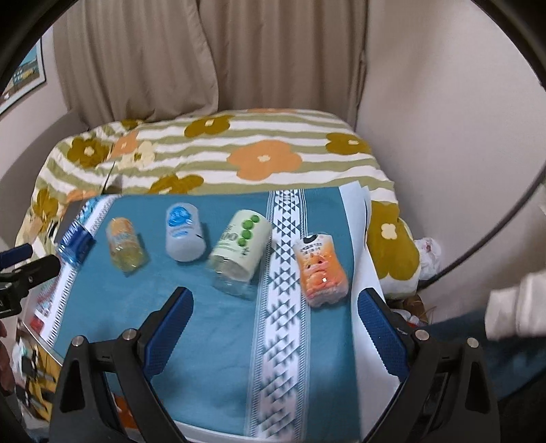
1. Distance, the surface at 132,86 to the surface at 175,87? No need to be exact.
37 cm
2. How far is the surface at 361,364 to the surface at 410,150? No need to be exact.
87 cm
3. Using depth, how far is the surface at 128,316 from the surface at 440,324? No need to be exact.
59 cm
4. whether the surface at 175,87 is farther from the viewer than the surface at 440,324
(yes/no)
Yes
